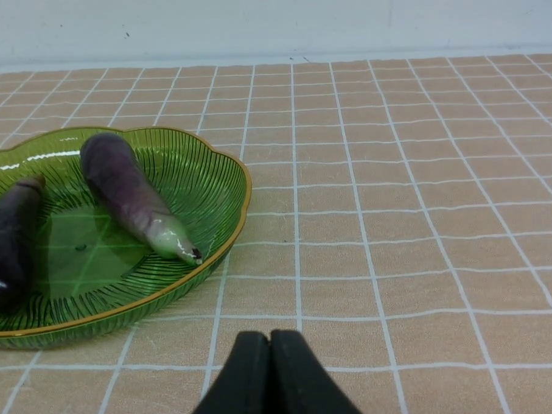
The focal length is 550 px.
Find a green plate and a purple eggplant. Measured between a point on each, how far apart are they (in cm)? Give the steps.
Green plate: at (105, 280), depth ≈ 36.6 cm
Purple eggplant: at (115, 178), depth ≈ 39.4 cm
Difference across the image ≈ 7.0 cm
Depth difference = 39.4 - 36.6 = 2.8 cm
Total distance = sqrt(difference across the image^2 + depth difference^2) = sqrt(7.0^2 + 2.8^2) = 7.5 cm
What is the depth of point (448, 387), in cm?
28.3
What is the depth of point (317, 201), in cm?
43.6
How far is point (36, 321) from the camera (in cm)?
33.6
